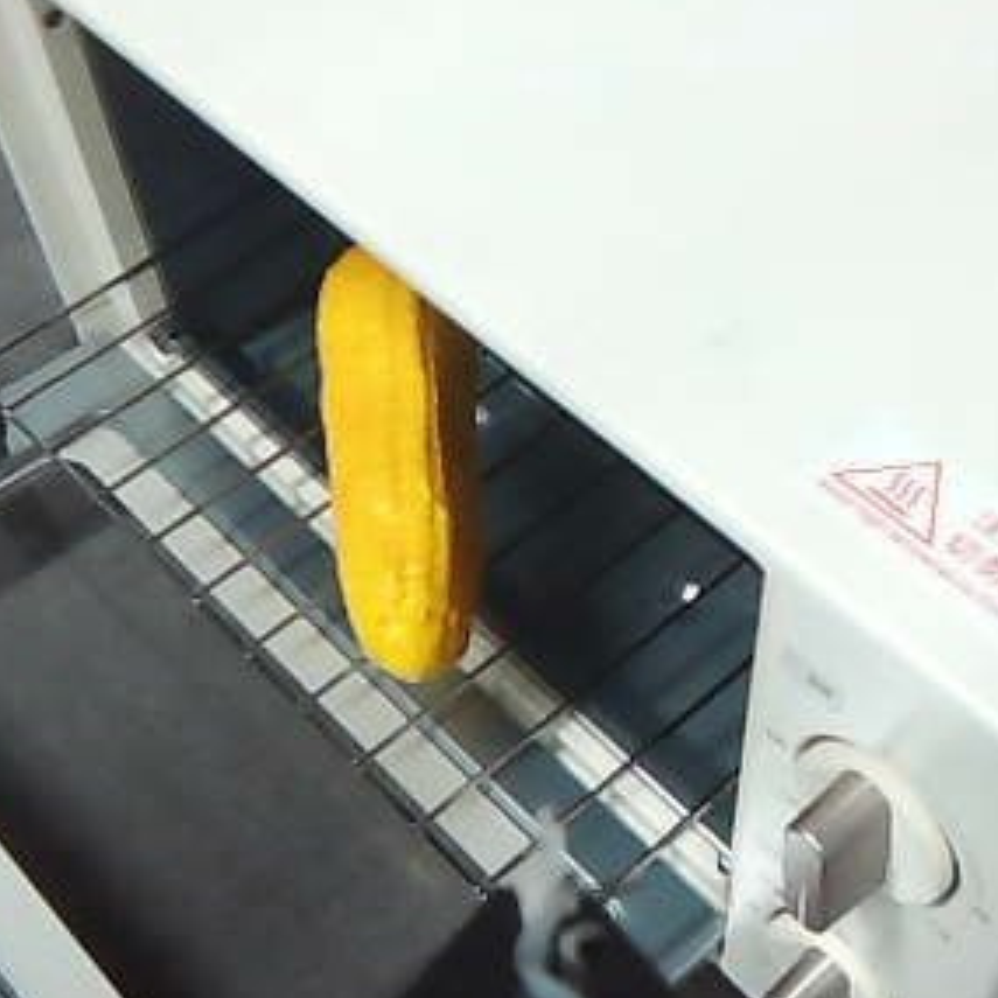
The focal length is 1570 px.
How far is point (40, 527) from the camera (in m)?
0.53
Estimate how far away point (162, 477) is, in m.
0.52
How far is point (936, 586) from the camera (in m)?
0.25
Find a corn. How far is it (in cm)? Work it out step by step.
Location: (397, 362)
Opposite edges: (329, 465), (473, 461)
Span in pixels = √((473 − 329)² + (465 − 461)²) = 144 px
Actual span ≈ 3.6 cm
Depth = focal length × actual span / span in pixels = 1570 × 3.6 / 144 = 39.2 cm
